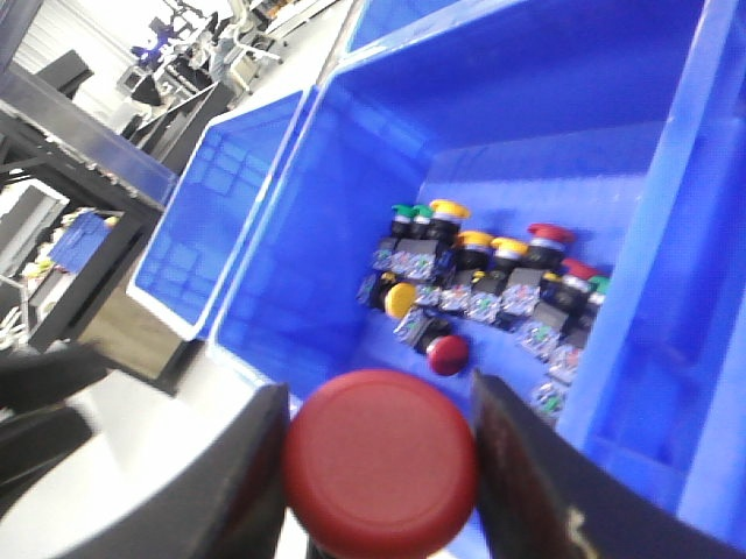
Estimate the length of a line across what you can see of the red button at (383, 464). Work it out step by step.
True span ≈ 3.3 cm
Edges: (283, 464), (476, 464)
Apparent span = 476 - 283 = 193 px
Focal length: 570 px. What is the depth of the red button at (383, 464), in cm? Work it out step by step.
Distance = focal length × true span / apparent span = 570 × 3.3 / 193 = 9.7 cm
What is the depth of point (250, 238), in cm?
62.1
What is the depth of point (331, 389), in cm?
10.2
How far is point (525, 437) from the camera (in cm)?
8.7
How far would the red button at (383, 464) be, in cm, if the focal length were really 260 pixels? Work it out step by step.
Distance = focal length × true span / apparent span = 260 × 3.3 / 193 = 4.4 cm
